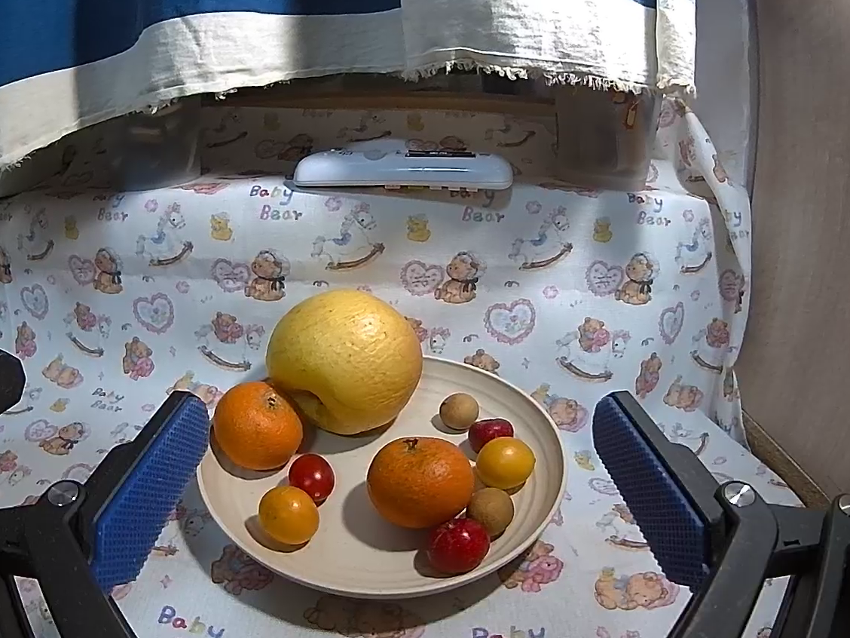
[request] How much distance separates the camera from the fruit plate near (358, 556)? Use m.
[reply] Approx. 0.180 m
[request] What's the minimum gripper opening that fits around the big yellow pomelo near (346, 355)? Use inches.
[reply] Approx. 3.2 in
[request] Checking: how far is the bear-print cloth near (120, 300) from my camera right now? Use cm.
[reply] Approx. 30.9 cm
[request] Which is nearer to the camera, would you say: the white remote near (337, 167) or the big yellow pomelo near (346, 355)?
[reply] The big yellow pomelo
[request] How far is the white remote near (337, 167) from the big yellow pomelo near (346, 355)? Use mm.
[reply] Approx. 122 mm
